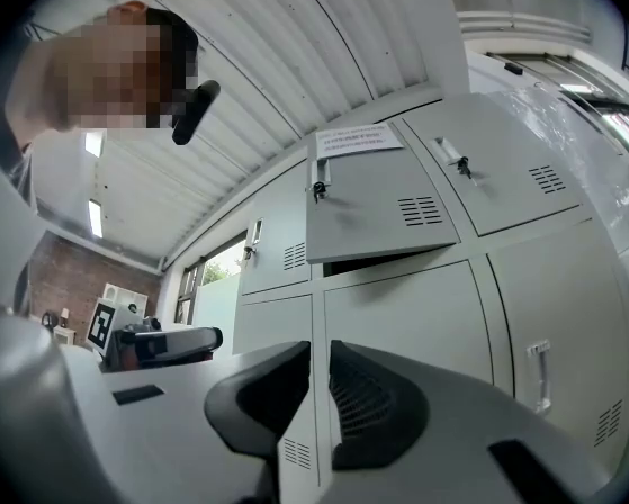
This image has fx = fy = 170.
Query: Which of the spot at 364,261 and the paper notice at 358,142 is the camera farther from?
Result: The paper notice at 358,142
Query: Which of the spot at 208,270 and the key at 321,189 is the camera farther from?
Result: The spot at 208,270
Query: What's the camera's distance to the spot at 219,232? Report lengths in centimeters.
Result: 237 centimeters
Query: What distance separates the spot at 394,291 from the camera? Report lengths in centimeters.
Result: 26 centimeters
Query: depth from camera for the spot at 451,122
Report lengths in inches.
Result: 12 inches
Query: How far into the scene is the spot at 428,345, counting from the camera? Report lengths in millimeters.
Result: 199 millimeters
